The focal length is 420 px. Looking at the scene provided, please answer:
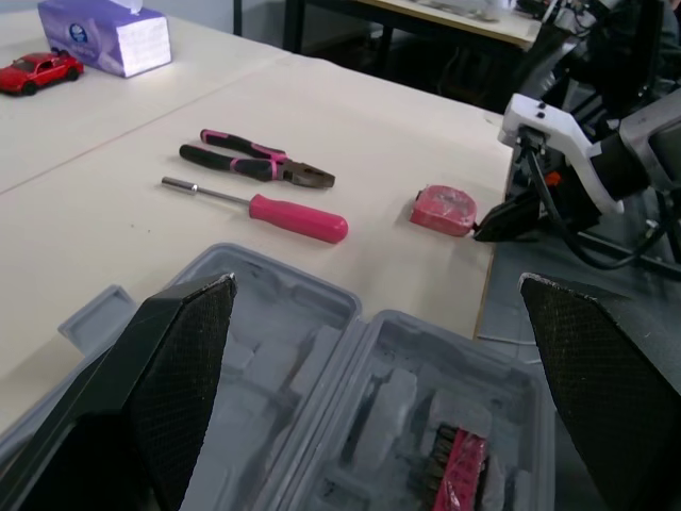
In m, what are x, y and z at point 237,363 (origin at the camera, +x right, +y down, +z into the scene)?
(-0.060, 0.065, 0.246)

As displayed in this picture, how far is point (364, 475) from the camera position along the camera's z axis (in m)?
0.214

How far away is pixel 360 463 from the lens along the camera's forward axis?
0.217 metres

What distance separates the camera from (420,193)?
42.0 cm

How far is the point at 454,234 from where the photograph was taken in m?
0.400

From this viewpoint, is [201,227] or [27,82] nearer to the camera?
[201,227]

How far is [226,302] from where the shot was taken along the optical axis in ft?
0.308

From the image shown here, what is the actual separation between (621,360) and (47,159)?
46.4cm

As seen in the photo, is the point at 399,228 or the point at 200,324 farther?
the point at 399,228

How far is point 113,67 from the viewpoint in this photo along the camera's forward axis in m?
0.533

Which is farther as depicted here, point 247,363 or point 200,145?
point 200,145

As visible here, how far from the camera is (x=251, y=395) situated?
9.29 inches

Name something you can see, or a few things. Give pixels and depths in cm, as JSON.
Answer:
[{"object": "tape measure", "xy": [444, 209], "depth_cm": 40.5}]

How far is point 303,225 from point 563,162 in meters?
0.217

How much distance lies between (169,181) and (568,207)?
34.4 centimetres

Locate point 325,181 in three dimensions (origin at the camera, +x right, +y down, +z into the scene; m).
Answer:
(-0.015, -0.071, 0.417)

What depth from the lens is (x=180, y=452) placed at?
6.9 cm

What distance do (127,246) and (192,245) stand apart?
0.047 meters
